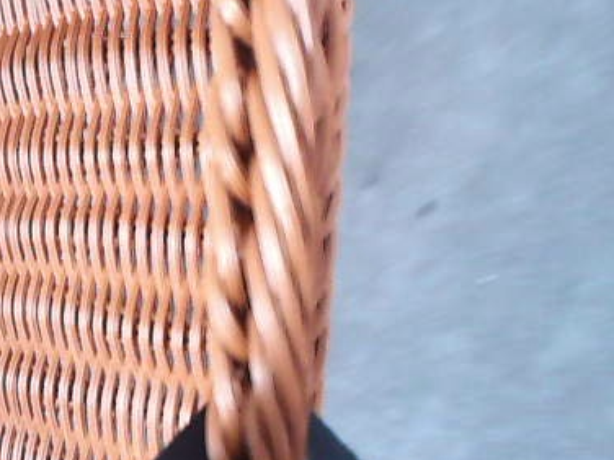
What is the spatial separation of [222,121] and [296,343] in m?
0.030

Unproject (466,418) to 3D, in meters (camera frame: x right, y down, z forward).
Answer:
(0.057, 0.068, 0.266)

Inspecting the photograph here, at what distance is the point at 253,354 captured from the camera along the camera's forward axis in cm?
9.3

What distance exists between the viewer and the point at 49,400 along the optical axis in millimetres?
191

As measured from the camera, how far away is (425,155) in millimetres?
286

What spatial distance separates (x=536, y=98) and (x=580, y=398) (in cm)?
10.9

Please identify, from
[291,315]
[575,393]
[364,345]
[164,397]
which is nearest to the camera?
[291,315]

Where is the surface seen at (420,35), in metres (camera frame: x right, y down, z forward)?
(0.044, -0.076, 0.296)

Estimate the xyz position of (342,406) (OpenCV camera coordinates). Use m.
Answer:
(0.013, 0.067, 0.277)

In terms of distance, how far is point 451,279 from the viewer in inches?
10.85

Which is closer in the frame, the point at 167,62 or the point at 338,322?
the point at 167,62

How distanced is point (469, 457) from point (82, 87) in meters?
0.181

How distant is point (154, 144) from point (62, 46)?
0.155 ft

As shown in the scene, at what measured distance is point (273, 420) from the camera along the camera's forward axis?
0.093 meters

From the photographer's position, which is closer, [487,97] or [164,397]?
[164,397]

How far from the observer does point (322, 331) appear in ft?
0.339

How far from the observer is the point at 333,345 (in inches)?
11.10

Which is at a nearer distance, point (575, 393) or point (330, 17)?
point (330, 17)

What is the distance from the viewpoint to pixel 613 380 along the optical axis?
25.7 cm

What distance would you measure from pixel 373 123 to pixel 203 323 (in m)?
0.151

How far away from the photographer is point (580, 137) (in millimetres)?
274

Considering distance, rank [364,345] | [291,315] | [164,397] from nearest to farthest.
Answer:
[291,315]
[164,397]
[364,345]
